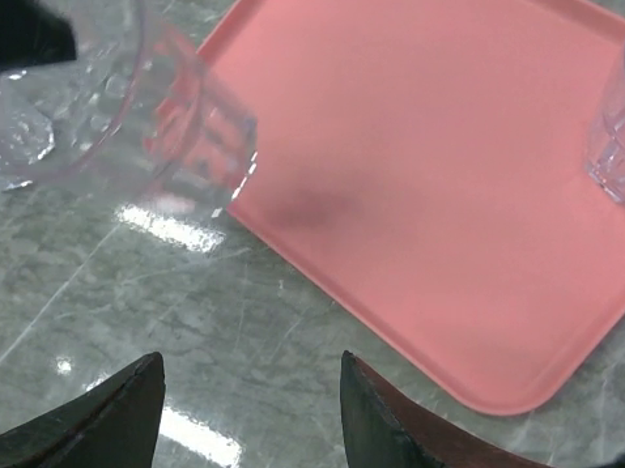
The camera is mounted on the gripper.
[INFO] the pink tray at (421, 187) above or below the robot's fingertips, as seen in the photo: above
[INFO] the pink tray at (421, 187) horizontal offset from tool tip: 96 mm to the right
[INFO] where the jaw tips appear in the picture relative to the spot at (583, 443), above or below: above
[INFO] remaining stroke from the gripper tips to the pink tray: 170 mm
